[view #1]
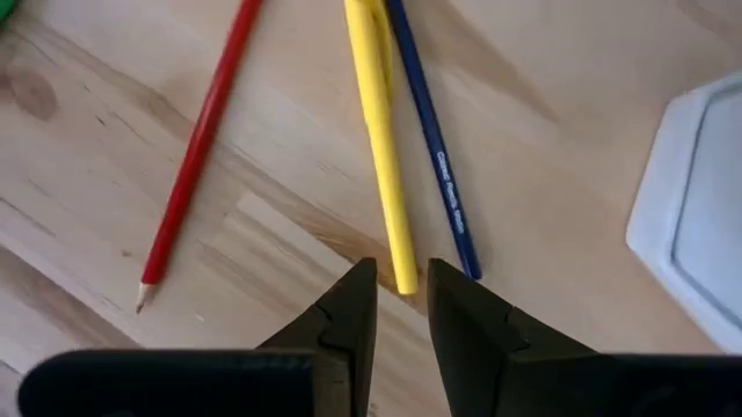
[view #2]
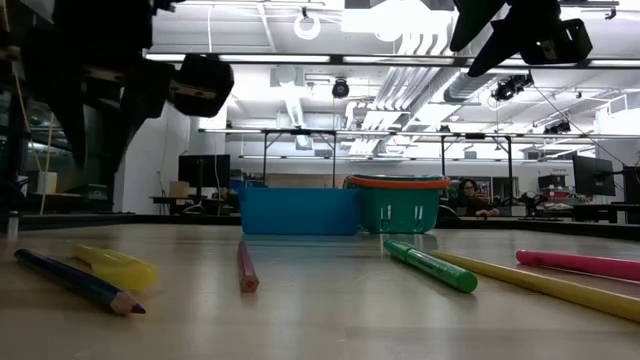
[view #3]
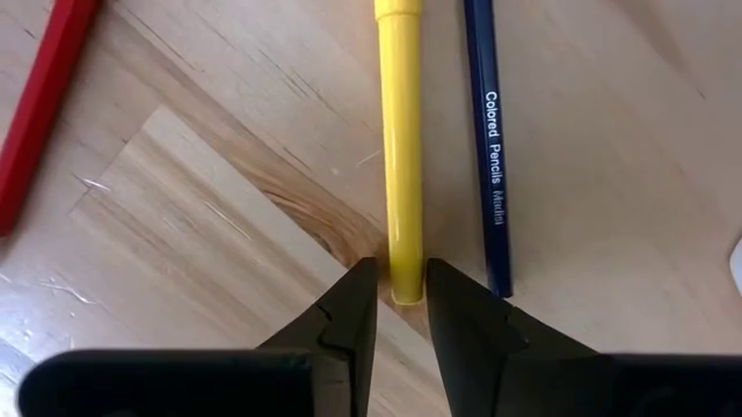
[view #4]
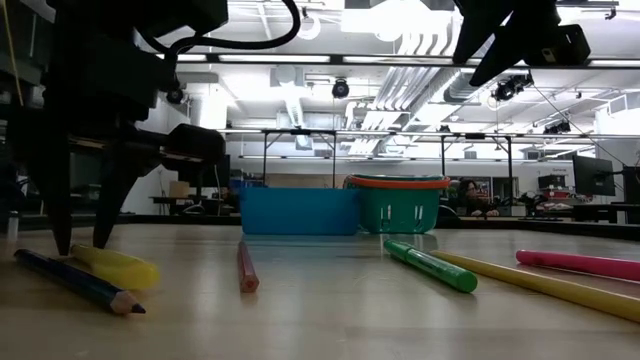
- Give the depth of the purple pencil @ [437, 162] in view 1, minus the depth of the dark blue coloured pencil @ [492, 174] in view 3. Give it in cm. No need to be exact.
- 6 cm.
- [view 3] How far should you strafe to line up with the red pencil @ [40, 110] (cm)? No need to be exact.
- Left: 10 cm.
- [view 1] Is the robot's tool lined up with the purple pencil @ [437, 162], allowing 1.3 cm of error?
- No.
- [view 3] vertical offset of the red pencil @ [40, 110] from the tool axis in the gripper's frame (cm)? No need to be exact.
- Up: 5 cm.
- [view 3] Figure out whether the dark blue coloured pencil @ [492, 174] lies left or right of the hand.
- Right.
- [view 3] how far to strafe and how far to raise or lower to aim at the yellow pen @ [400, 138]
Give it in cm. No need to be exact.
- Left: 0 cm, up: 4 cm.
